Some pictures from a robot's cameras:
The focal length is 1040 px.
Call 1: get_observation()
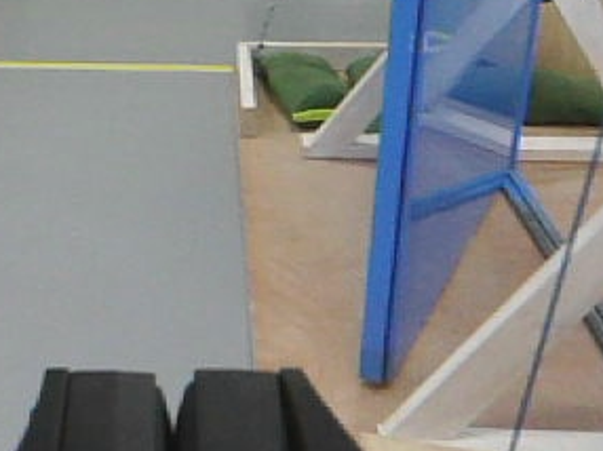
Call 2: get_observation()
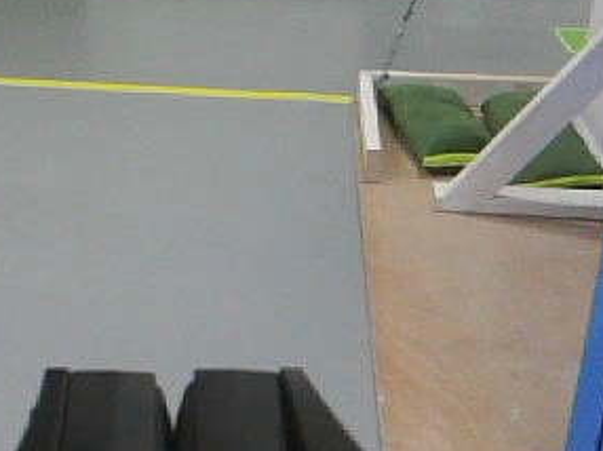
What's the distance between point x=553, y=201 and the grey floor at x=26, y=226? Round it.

1.1 meters.

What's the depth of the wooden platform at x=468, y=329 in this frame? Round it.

1.8 meters.

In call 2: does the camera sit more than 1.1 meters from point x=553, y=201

Yes.

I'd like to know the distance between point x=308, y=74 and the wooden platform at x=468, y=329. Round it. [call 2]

1.4 meters.

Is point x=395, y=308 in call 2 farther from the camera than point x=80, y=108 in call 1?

No.

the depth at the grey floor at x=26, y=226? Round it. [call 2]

2.1 meters.

